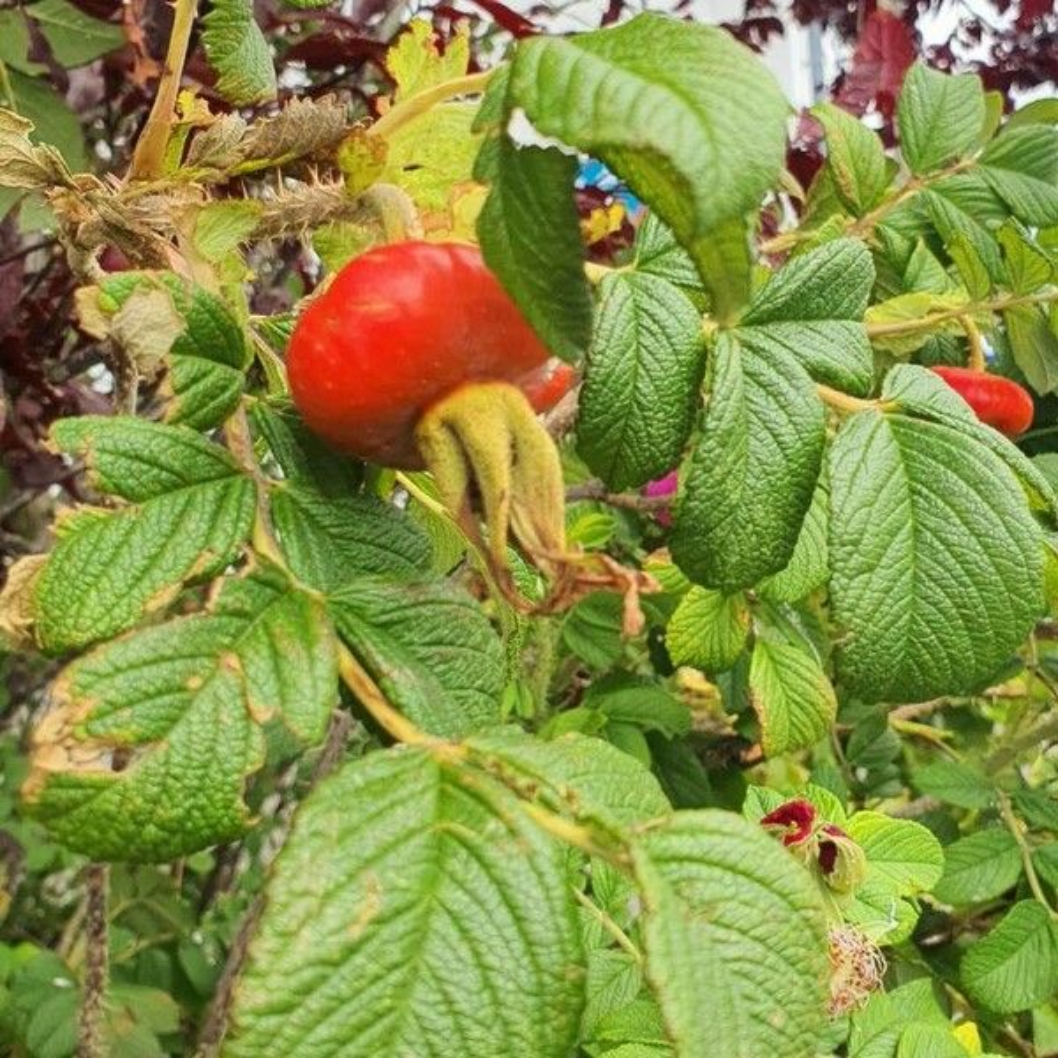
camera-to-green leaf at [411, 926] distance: 17.6 cm
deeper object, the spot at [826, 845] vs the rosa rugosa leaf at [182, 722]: the spot at [826, 845]
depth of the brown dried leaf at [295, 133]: 23.3 cm
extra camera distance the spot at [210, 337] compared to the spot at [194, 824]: 3.4 cm
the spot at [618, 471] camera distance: 23.8 cm
